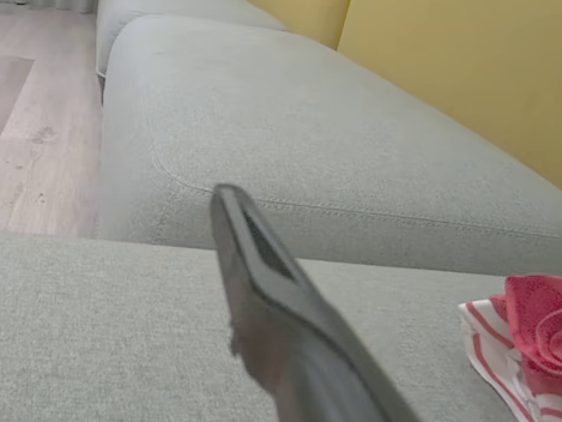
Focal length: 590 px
Give the depth of pixel x=89, y=156 relative to the camera. Answer in millimeters. Roughly is fine.
1409 mm or so.
How much farther than pixel x=201, y=355 is pixel x=308, y=26 from the camera? Answer in millimeters. Roughly is fine.
About 1484 mm further away.
How far apart, point to point, are pixel x=89, y=156 and pixel x=308, y=26? Answer in millimeters. Roughly is fine.
About 782 mm apart.
How far into the scene is pixel x=47, y=187, counting from the camera? Answer in millimeters. Roughly is fine.
The depth is 1211 mm.
Who is nearer to the camera, pixel x=403, y=333 or pixel x=471, y=8?
Pixel x=403, y=333, by the look of it.
Find out if pixel x=455, y=391 is farther than 500 mm from the camera
no
Measure the straight-line distance from pixel x=47, y=187 to pixel x=403, y=333. Answer in millimeters. Roughly is fine.
About 1008 mm, straight-line.
